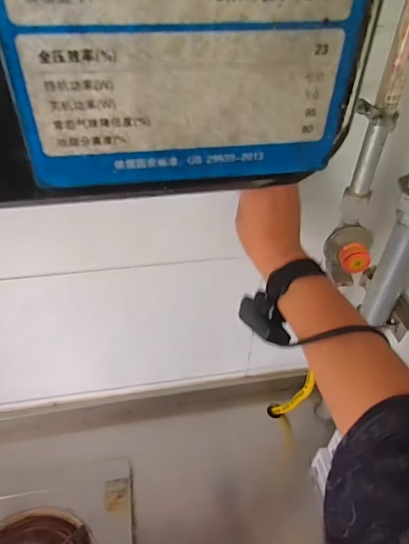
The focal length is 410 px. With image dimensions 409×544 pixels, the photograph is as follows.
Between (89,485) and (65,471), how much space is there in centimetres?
5.4

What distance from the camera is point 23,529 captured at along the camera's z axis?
0.658 meters

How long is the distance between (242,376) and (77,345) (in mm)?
333

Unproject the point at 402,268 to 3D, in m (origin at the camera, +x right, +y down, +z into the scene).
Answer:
(0.275, -0.005, 0.562)

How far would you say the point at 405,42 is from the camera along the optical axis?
0.363 metres

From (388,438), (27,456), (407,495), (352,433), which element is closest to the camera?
(407,495)

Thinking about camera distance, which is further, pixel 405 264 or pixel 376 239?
pixel 376 239

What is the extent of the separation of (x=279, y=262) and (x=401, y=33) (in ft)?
0.776

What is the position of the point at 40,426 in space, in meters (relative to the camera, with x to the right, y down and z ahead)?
(-0.319, 0.302, 0.790)

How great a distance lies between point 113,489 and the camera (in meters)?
0.697

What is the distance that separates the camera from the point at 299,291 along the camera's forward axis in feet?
1.377

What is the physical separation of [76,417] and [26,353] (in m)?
0.159

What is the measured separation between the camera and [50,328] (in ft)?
2.533

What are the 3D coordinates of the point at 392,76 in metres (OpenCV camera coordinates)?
(0.178, -0.185, 0.383)

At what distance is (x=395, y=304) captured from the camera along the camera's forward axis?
2.060ft

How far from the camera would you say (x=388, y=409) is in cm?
30.7

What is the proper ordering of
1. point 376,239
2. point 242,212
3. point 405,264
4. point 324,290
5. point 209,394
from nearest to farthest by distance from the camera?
point 324,290, point 242,212, point 405,264, point 376,239, point 209,394

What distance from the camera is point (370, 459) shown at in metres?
0.302

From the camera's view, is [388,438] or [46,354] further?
[46,354]

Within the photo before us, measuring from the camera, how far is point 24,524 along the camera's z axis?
0.662 m

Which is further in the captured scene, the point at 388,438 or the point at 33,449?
the point at 33,449

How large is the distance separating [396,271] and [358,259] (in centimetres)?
12.4

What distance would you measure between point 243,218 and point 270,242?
0.046 metres
